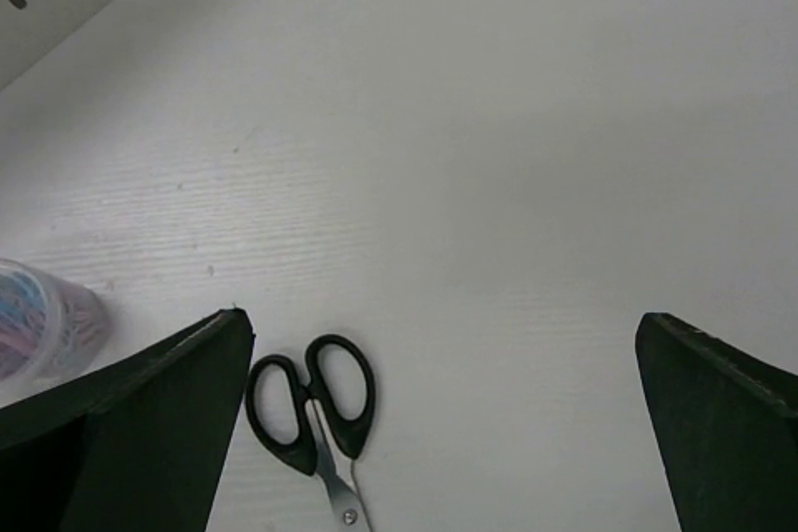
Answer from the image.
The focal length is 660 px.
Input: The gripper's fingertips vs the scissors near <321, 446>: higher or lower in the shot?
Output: Higher.
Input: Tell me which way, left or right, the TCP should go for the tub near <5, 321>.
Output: Left.
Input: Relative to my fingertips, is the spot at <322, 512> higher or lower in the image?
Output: Lower.
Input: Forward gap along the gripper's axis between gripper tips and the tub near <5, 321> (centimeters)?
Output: 8.0 centimeters.
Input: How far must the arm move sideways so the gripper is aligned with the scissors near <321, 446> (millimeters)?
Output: 58 millimeters to the left.
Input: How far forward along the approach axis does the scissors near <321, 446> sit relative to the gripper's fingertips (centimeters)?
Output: 4.8 centimeters.
